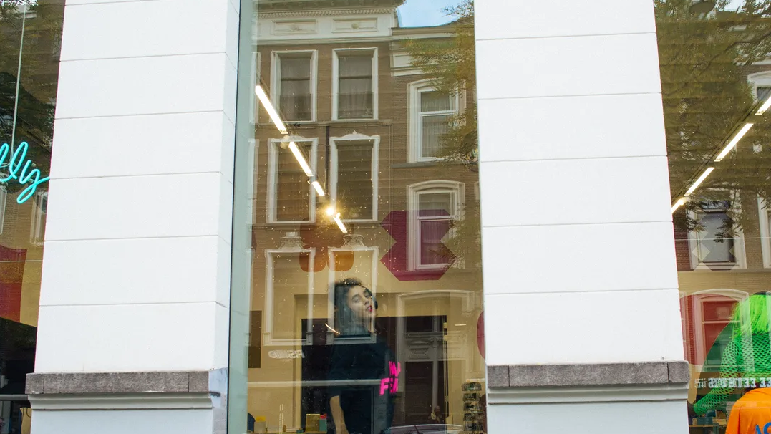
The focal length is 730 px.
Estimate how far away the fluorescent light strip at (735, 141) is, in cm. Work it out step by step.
Opposite edges: (750, 122), (716, 161)
Real span ≈ 42.1 cm
Span in pixels = sqrt((750 - 716)^2 + (161 - 122)^2) = 52 px
Depth = focal length * real span / span in pixels = 730 * 42.1 / 52 = 591.0 cm
